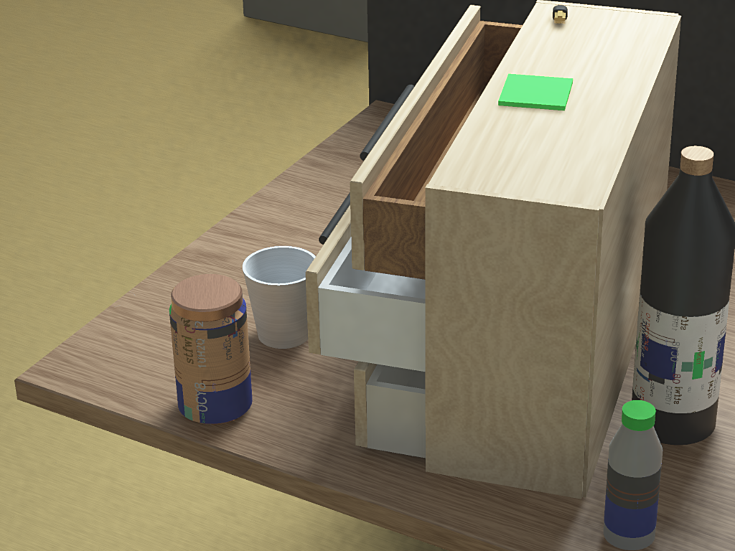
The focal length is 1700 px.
Operator: Tell me how far into the scene the cup located at (278, 294) sits, measured from the camera.
A) 3.31 m
B) 1.85 m
Robot: B) 1.85 m
Operator: From this vantage point, how far off is the jar located at (210, 349)?
A) 7.80 m
B) 4.71 m
C) 1.72 m
D) 2.85 m
Robot: C) 1.72 m
Operator: Which is farther out, the point at (684, 82) or the tile located at (535, 92)?
A) the point at (684, 82)
B) the tile located at (535, 92)
Robot: A) the point at (684, 82)
Operator: Could you check if the plug located at (560, 13) is closer to the camera than 1 m?
A) Yes
B) No
Robot: B) No
Operator: What is the distance between the jar located at (210, 349) and the cup located at (278, 294), measured point to point?
A) 0.05 m
B) 0.15 m
C) 0.09 m
Robot: B) 0.15 m
Operator: For this photo, is the point at (449, 46) or the point at (588, 371) closer to the camera?
A) the point at (588, 371)
B) the point at (449, 46)
Robot: A) the point at (588, 371)
Operator: Check: the point at (436, 430) nearer than 3.1 m to camera?
A) No
B) Yes
Robot: B) Yes
Operator: So is the point at (283, 250) further from the camera than 4 m, would you say?
A) No
B) Yes
Robot: A) No
